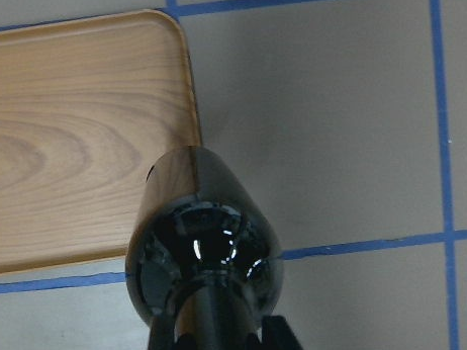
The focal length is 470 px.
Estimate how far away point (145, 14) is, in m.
0.42
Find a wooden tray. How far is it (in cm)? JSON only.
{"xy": [14, 142], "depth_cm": 44.0}
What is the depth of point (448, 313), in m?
0.47
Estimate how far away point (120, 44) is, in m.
0.43
